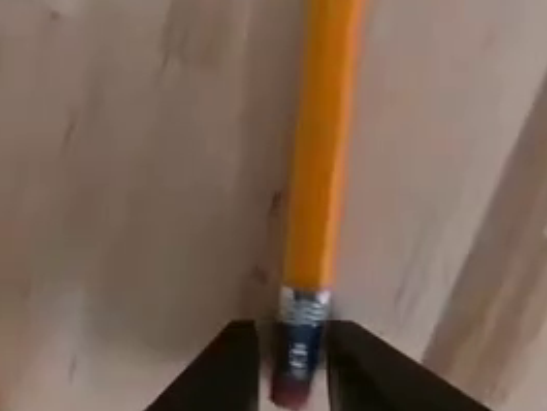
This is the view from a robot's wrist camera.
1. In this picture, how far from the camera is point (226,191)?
About 4.0 in
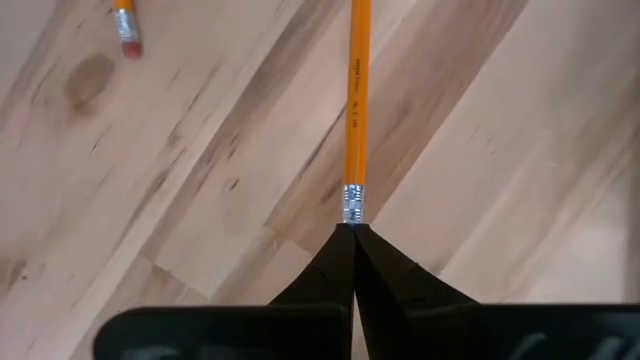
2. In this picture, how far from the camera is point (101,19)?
About 6.0 in
